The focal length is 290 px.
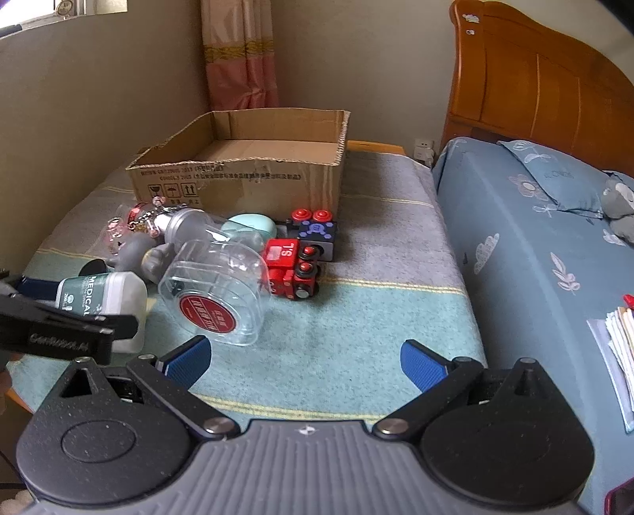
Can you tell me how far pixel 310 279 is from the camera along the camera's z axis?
0.240m

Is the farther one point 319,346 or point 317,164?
point 317,164

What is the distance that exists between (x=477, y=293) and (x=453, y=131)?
0.662 meters

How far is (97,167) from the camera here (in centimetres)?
48.2

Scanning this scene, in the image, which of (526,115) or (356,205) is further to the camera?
(526,115)

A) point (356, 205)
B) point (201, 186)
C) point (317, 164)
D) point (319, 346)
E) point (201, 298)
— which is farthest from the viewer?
point (356, 205)

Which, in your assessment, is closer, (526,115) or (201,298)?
(201,298)

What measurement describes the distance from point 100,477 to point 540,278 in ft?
2.039

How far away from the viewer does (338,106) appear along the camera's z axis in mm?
1113

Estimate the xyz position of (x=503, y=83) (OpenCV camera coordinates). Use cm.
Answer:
(73.7, -70.6, 74.9)

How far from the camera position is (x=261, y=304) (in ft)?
0.692

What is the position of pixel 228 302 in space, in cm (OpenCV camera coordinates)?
(-5.1, 2.0, 18.8)

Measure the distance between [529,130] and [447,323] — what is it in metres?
1.141

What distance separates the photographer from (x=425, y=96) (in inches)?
39.79

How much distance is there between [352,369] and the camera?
20.9cm

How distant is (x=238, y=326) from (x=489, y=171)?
0.863m

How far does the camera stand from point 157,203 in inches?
11.14

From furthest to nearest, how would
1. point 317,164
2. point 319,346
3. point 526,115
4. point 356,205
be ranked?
point 526,115, point 356,205, point 317,164, point 319,346

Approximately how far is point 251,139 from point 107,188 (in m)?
0.274

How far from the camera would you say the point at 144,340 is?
0.728ft

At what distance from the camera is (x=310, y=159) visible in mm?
427

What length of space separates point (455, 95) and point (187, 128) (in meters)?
0.948

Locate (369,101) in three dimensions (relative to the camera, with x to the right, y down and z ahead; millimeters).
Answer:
(268, -721, 1080)
